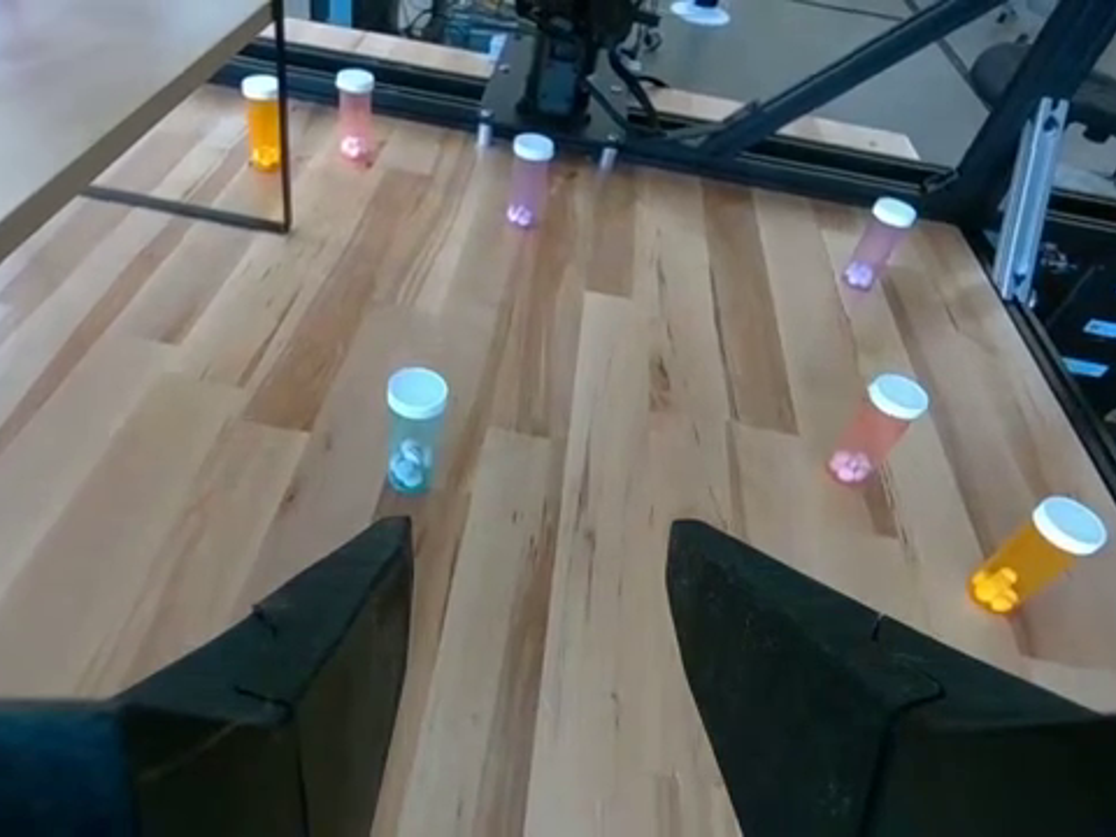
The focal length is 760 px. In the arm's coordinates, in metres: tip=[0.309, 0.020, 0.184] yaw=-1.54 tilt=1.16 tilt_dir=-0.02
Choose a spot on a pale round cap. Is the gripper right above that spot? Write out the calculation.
Pale round cap: pixel (1068, 521)
Spot straight below the gripper: below the picture
Error right in the picture ≈ 0.262 m
Error up in the picture ≈ 0.141 m
Picture right, in the arm's axes = (cos(yaw), sin(yaw)) = (cos(-1.54), sin(-1.54)) = (0.031, -1.000)
Picture up, in the arm's axes = (-sin(yaw), cos(yaw)) = (1.000, 0.031)
Move = error right × picture right + error up × picture up = 0.262 × (0.031, -1.000) + 0.141 × (1.000, 0.031) = (0.149, -0.258) m
Target = tip + move = (0.309, 0.020) + (0.149, -0.258) = (0.458, -0.238) m
Length of the move = √(0.149² + (-0.258)²) = 0.298 m
Lined up (within 0.02 m)? 0.298 ≥ 0.02, so no
